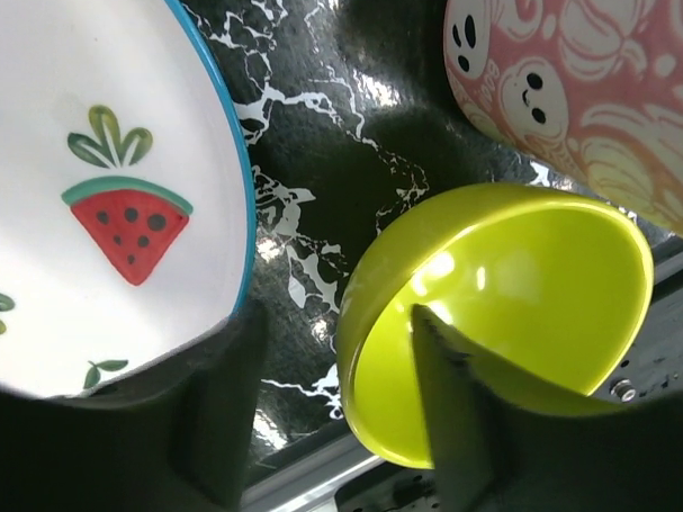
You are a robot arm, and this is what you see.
the point at (514, 36) camera depth: 4.1 inches
the point at (394, 77) → the point at (514, 36) length: 1.9 inches
the point at (122, 64) distance from lens: 4.6 inches
true distance the point at (136, 37) to the point at (536, 384): 4.9 inches
lens-to-point at (93, 259) distance: 5.6 inches
real distance the point at (93, 259) to the point at (490, 258): 5.4 inches
the point at (490, 258) range from camera: 6.4 inches
farther from lens, the point at (136, 37) or the point at (394, 77): the point at (394, 77)
